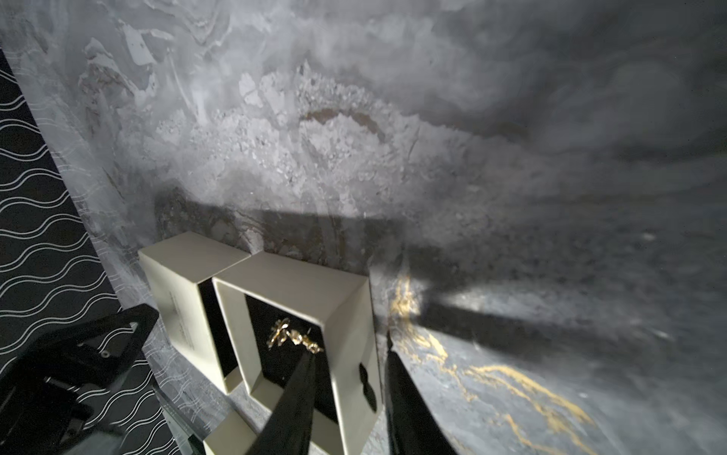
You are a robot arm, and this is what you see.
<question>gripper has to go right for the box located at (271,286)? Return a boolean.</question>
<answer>false</answer>
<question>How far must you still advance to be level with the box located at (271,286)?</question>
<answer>Estimated 26 mm.</answer>
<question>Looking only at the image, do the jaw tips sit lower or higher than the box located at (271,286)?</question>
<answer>In the image, the jaw tips appear lower than the box located at (271,286).</answer>
